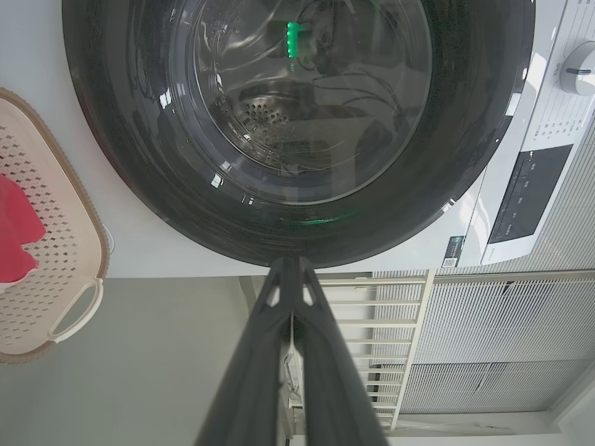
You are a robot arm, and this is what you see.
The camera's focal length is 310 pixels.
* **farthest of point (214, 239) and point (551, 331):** point (551, 331)
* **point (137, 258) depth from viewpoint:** 500 millimetres
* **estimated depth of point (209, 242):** 419 millimetres
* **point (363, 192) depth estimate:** 409 millimetres
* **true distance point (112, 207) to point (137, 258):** 103 millimetres
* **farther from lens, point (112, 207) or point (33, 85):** point (112, 207)
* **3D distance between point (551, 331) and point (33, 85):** 2353 millimetres
